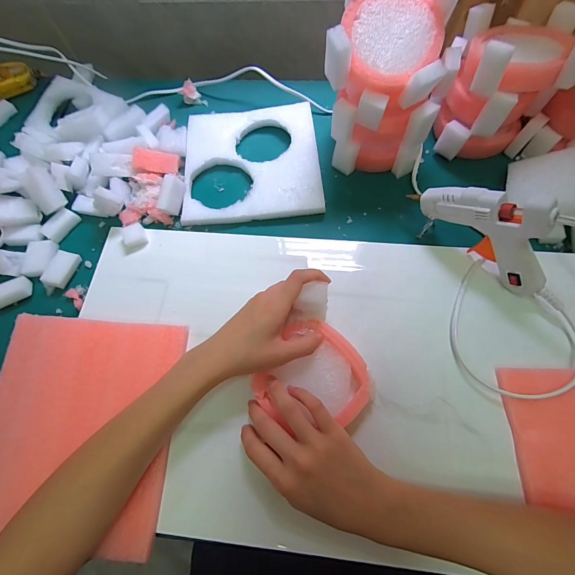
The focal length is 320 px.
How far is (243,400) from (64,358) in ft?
0.598

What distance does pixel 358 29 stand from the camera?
303 mm

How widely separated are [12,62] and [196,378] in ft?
2.014

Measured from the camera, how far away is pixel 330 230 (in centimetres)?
38.6

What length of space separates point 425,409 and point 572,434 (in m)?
0.121

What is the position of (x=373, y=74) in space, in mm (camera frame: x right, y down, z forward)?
(82, -203, 301)

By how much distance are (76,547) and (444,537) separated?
0.890ft

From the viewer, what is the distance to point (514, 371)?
0.289 meters

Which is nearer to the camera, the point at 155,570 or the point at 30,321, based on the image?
the point at 30,321

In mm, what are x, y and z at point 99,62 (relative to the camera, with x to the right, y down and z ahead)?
(-368, -441, 618)

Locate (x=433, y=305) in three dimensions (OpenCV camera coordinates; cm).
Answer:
(15.2, 1.9, 32.8)

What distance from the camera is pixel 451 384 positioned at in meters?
0.301

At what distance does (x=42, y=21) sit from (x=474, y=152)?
2.525ft

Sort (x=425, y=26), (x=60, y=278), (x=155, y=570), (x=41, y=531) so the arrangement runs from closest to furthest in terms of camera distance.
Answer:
(x=41, y=531), (x=425, y=26), (x=60, y=278), (x=155, y=570)

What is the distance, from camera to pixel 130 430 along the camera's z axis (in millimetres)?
244

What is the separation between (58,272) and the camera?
364mm

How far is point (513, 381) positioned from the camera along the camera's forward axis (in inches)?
11.35

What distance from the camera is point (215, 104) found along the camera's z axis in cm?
48.3

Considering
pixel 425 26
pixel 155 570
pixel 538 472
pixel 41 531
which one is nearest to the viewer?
pixel 41 531

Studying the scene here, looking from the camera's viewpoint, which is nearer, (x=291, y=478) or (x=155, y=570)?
(x=291, y=478)

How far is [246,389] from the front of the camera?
310 mm

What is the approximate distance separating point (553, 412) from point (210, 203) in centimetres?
41.2
